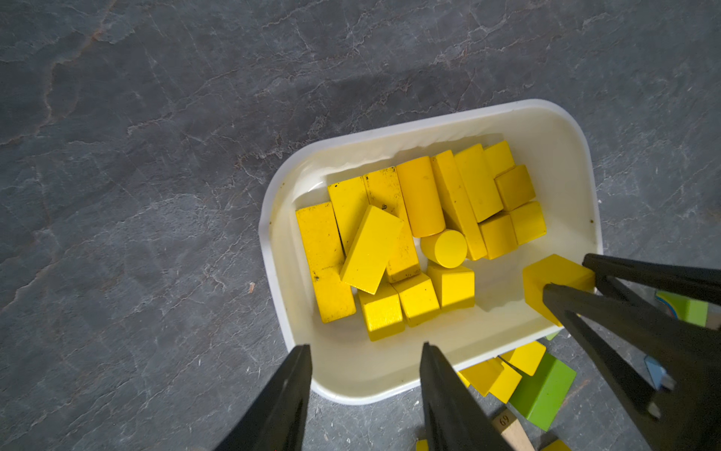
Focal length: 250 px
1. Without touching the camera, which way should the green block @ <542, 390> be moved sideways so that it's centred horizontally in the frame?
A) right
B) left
B
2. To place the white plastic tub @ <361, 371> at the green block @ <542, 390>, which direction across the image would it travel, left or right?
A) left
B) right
B
